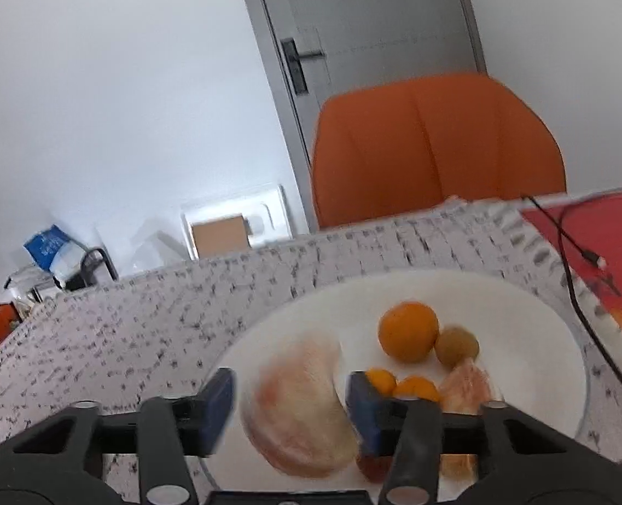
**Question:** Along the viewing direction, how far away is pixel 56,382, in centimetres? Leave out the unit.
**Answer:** 31.7

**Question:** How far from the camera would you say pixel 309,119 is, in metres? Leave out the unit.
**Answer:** 1.591

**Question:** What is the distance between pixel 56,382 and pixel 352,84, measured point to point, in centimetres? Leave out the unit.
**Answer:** 150.6

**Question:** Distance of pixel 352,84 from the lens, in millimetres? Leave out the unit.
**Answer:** 1532

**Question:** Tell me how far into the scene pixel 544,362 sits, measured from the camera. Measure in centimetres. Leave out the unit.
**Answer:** 18.4

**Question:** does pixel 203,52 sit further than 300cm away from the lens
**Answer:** No.

